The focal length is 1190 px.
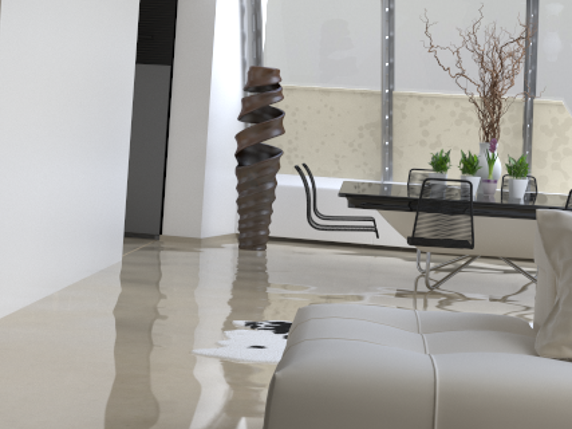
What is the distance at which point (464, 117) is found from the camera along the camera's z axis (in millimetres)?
12711

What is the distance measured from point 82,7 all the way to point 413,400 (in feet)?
18.2

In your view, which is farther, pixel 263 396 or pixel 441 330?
pixel 263 396

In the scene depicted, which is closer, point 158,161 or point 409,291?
point 409,291

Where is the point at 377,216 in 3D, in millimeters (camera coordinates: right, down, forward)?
(980, 22, 12774)

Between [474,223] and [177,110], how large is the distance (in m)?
4.56

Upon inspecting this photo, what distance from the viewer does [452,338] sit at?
390 cm

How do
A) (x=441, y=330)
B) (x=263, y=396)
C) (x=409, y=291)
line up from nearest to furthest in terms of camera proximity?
(x=441, y=330)
(x=263, y=396)
(x=409, y=291)

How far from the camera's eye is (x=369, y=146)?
43.2 ft

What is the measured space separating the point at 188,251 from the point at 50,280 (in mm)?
3541

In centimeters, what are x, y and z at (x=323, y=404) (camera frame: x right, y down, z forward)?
(11, 52, 330)

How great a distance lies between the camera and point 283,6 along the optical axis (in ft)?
42.7

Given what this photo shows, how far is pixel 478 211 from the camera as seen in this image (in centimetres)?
840

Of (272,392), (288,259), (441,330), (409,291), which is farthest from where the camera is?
(288,259)

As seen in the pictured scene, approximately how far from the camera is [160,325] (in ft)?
22.8

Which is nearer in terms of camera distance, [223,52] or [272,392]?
[272,392]

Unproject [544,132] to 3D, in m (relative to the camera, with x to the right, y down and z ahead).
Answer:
(2.76, -0.87, 12.49)

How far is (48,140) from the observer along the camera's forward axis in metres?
7.63

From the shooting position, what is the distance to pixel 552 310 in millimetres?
3825

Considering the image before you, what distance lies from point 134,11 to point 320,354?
7033 millimetres

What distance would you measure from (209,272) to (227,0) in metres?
3.84

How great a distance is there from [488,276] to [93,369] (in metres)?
5.72

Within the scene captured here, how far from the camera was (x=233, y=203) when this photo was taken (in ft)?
43.2
